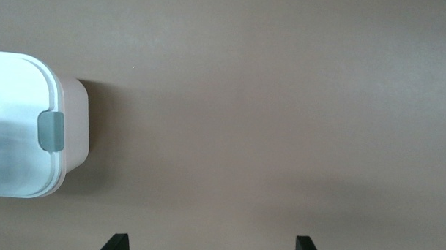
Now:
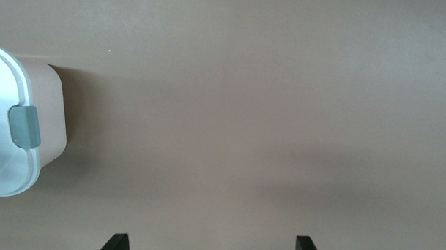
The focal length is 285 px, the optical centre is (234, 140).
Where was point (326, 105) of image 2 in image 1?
[335, 121]
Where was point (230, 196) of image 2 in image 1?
[241, 207]
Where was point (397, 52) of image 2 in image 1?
[402, 72]
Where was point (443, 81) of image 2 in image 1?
out of view
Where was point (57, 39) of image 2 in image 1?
[87, 56]
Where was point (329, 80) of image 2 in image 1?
[337, 97]
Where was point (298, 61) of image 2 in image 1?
[307, 79]
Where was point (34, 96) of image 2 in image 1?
[63, 103]
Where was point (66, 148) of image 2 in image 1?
[88, 156]
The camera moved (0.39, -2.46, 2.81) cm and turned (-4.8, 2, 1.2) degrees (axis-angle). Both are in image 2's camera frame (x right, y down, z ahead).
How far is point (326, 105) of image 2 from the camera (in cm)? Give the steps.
Same point in image 1: (335, 121)
Lens distortion: small
With the camera's turn undone = (335, 121) rotated by (4.8, -2, -1.2) degrees = (324, 95)
Disparity in y = 95 - 105 = -10 px
Pixels from centre = 95 - 140 = -45 px
Depth = (focal length × move down - pixels from centre × move ahead) / disparity = (285 × (-2.46) - (-45) × 2.81) / (-10) = (-701.1 - (-126.45)) / (-10) = -574.65 / (-10) = 57.5 cm
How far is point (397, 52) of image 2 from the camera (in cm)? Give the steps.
Same point in image 1: (402, 72)
Lens distortion: small
With the camera's turn undone = (402, 72) rotated by (4.8, -2, -1.2) degrees = (391, 44)
Disparity in y = 44 - 52 = -8 px, too small to triangulate
Estimated depth ≈ 55.3 cm
